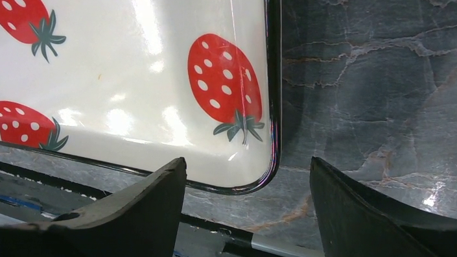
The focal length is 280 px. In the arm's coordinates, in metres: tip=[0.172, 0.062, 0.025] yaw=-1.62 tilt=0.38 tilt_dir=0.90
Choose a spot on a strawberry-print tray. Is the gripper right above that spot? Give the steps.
Strawberry-print tray: pixel (128, 77)
Going straight down, the gripper lands at: (254, 149)
Error right in the picture ≈ -0.080 m
Error up in the picture ≈ 0.029 m
Picture right, in the arm's axes = (cos(yaw), sin(yaw)) = (cos(-1.62), sin(-1.62)) = (-0.049, -0.999)
Picture up, in the arm's axes = (-sin(yaw), cos(yaw)) = (0.999, -0.049)
Move = error right × picture right + error up × picture up = -0.080 × (-0.049, -0.999) + 0.029 × (0.999, -0.049) = (0.033, 0.078) m
Goal = tip + move = (0.172, 0.062) + (0.033, 0.078) = (0.205, 0.140) m
Length of the move = √(0.033² + 0.078²) = 0.085 m
Lined up (within 0.02 m)? 0.085 ≥ 0.02, so no
